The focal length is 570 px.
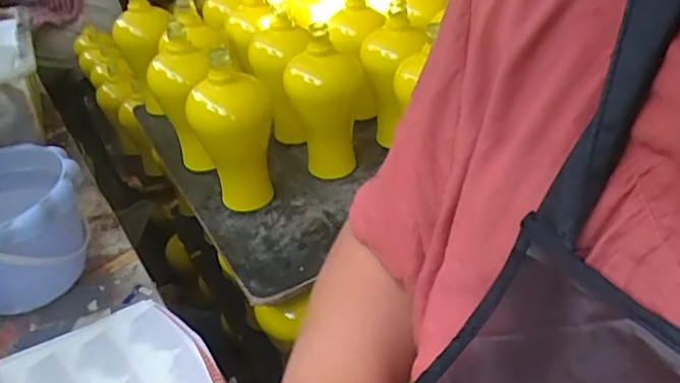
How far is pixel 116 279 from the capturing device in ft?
1.860

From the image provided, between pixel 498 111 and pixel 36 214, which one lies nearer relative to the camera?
pixel 498 111

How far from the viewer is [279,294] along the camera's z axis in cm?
63.0

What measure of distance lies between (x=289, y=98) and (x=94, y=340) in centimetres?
38.6

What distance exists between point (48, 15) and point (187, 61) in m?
1.218

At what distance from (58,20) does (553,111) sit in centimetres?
192.2

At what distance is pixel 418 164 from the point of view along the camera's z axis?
29.1 cm

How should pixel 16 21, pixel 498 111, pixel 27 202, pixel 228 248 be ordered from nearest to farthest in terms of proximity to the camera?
1. pixel 498 111
2. pixel 27 202
3. pixel 228 248
4. pixel 16 21

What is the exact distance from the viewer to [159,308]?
526 millimetres

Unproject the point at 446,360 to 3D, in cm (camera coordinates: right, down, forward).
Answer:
(4.8, 7.6, 25.6)

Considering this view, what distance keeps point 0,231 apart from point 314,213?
364mm

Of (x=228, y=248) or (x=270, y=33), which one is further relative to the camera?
(x=270, y=33)

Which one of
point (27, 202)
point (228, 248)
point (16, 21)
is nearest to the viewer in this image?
point (27, 202)

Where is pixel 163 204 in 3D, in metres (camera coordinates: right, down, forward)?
(-0.400, 0.029, 1.290)

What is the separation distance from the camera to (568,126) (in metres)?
0.222

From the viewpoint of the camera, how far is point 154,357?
1.597 ft

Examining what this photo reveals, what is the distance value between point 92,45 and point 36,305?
1218mm

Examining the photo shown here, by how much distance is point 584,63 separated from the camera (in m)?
0.218

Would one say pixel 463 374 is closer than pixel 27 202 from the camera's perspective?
Yes

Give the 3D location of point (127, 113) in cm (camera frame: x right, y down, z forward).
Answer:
(-47.0, -17.3, 126.1)

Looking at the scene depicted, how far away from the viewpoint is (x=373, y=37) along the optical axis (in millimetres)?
786

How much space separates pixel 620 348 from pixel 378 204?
18.3 cm

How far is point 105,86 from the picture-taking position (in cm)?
140.9
